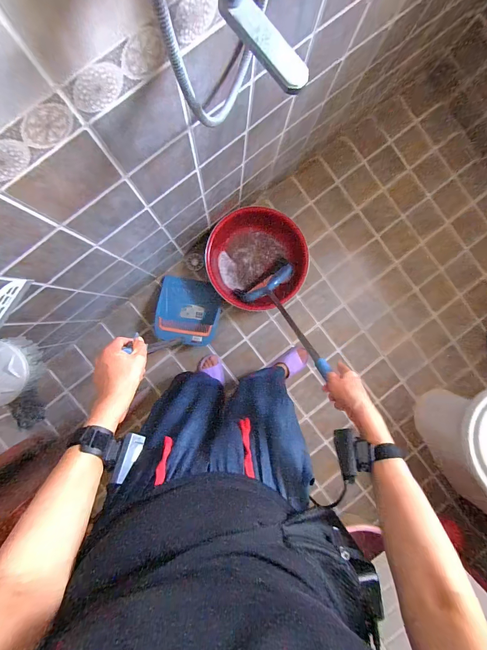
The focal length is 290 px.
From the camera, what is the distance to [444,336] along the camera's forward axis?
1.188 meters

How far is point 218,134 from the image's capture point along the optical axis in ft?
1.994

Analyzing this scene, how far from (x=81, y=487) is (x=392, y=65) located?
139.3 cm

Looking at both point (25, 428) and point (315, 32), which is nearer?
point (315, 32)

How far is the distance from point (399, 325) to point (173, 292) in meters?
0.949

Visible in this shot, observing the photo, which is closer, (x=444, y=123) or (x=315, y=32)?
(x=315, y=32)

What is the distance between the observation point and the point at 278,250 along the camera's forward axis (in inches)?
46.53

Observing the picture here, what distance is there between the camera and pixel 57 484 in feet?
1.111

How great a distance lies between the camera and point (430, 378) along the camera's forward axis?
1.249 m

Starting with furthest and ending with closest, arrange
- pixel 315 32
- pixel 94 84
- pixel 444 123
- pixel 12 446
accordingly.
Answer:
pixel 444 123, pixel 12 446, pixel 315 32, pixel 94 84

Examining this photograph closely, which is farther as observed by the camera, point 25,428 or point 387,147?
point 387,147

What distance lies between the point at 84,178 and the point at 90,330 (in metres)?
0.825

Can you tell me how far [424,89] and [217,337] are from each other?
1.320 m

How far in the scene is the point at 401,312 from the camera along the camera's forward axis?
3.942 feet

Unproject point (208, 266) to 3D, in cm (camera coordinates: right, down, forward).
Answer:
(-13.1, -22.2, 109.7)

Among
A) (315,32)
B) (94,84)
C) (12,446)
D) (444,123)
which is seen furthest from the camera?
(444,123)

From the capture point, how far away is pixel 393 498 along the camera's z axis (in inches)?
14.38

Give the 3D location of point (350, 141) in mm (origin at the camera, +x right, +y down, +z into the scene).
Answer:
(424, -726, 1147)

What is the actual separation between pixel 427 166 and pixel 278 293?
3.043 feet

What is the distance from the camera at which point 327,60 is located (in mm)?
620

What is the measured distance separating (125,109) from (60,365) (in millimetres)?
1041

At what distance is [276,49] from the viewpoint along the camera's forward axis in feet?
1.059

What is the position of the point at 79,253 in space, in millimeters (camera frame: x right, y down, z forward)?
(-357, -155, 631)
